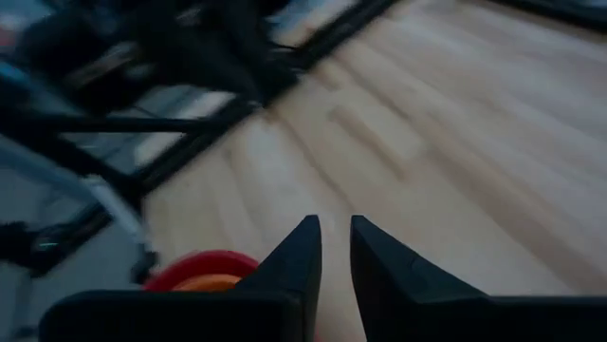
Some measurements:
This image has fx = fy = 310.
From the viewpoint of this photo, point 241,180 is 54 cm away.
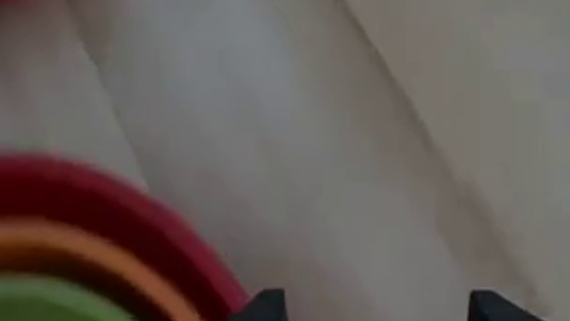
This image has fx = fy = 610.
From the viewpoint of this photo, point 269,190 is 30 cm away.
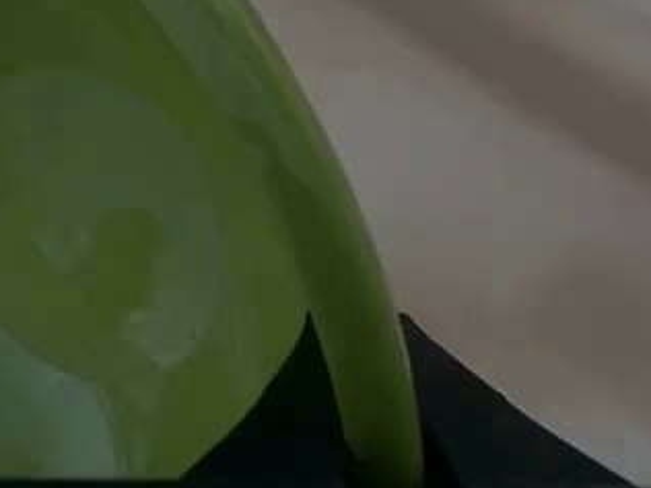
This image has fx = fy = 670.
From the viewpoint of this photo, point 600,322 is 25 cm away.
